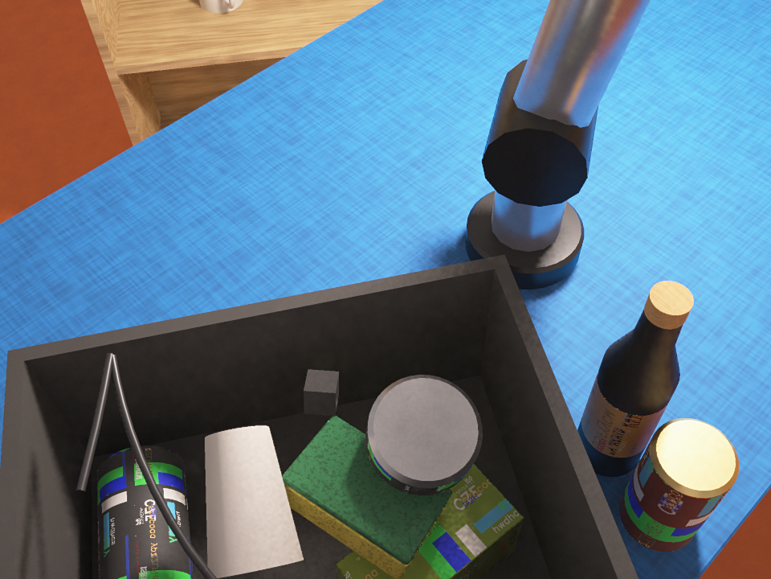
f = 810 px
Operator: Could you tell me the width of the cube at [321, 392]?
Robot: 27 millimetres.
Operator: In this picture, how far from the camera is the can at [678, 483]?
Robot: 603 millimetres.
Operator: How far do you reckon the cube at [321, 392] is from the can at [678, 483]?
Robot: 274 millimetres.
